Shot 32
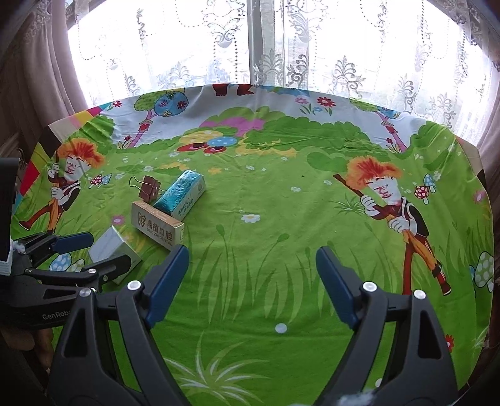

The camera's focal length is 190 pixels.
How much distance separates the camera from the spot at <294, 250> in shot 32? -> ~18.9cm
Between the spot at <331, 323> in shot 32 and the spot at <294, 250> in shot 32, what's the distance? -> ~8.6cm
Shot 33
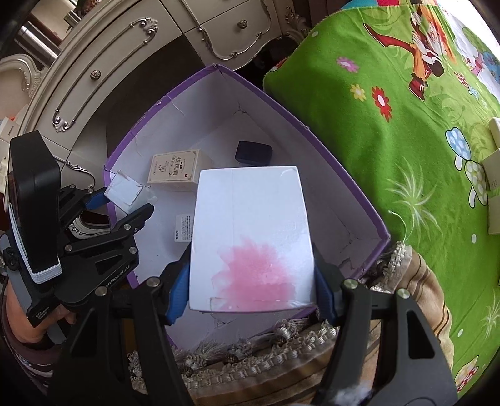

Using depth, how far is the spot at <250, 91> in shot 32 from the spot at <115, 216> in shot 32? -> ~39.7cm
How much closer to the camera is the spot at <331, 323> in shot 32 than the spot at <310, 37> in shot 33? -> 2.2cm
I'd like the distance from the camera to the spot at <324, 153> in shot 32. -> ~31.0cm
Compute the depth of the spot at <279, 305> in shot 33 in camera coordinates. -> ~8.0cm
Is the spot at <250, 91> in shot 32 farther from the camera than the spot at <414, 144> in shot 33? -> yes
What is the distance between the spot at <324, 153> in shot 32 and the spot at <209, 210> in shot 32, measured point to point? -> ~21.1cm
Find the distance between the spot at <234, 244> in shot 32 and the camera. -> ~19.7cm
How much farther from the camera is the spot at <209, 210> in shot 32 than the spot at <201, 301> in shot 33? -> 15.1cm
